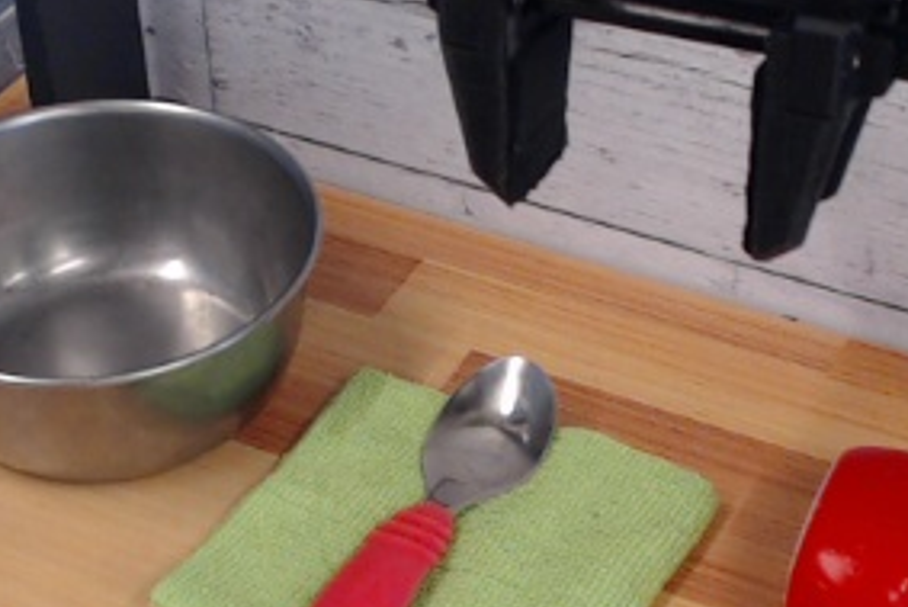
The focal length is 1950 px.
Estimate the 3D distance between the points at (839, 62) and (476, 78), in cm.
7.1
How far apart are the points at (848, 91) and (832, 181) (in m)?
0.037
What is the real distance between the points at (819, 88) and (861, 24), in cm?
1.2
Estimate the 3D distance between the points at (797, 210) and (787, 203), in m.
0.002
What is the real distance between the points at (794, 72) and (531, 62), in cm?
5.9
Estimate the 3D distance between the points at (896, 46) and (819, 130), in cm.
1.9
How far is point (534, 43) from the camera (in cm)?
37.6
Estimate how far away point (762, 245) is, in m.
0.360
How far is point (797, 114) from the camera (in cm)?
33.8
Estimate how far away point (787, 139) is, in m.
0.342
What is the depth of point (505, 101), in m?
0.367
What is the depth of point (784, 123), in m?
0.340
